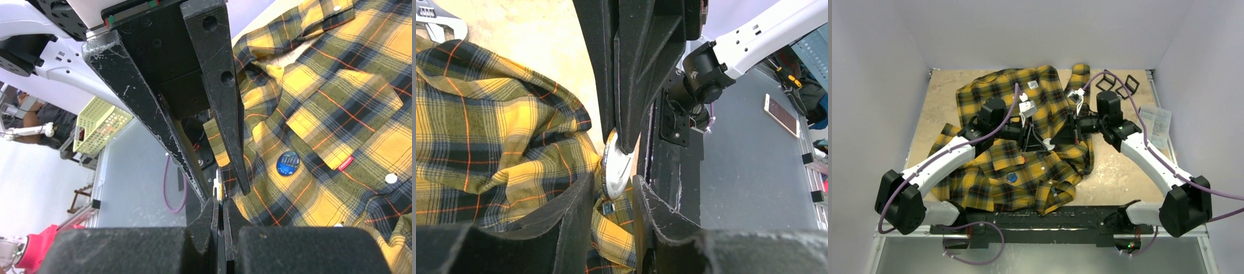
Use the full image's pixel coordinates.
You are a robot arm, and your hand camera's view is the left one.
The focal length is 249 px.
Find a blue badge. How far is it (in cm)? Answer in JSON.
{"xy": [288, 162], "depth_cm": 40.7}
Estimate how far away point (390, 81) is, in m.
0.35
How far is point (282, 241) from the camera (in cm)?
3.2
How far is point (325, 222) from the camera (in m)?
0.33
